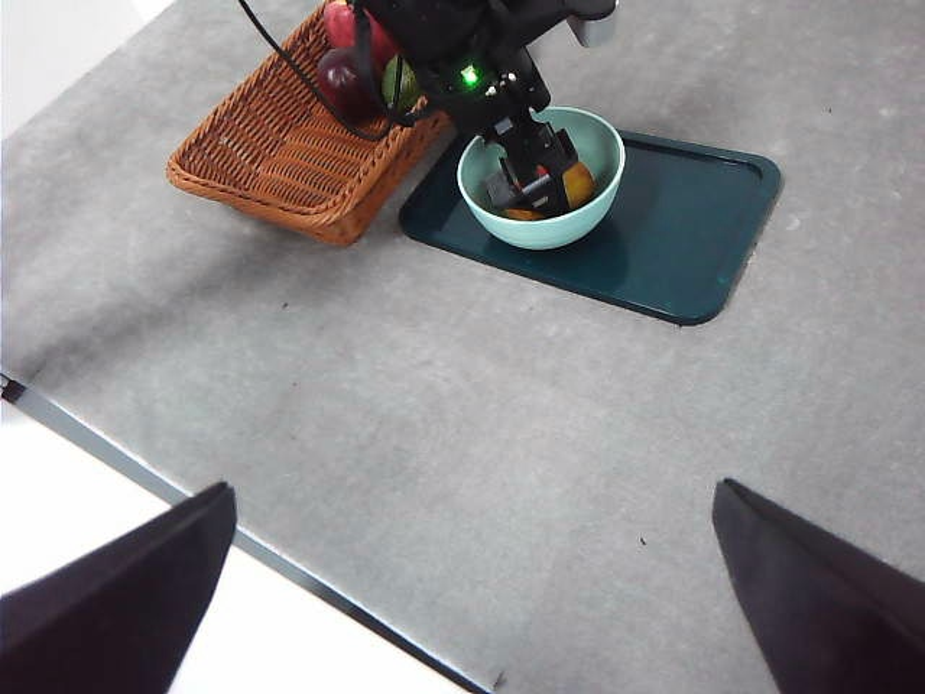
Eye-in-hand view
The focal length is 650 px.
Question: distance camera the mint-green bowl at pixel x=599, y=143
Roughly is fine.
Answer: 19in

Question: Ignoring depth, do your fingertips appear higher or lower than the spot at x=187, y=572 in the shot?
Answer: higher

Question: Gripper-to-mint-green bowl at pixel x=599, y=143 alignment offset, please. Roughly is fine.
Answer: right 4in / up 1in

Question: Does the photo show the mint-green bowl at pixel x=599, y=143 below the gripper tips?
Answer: no

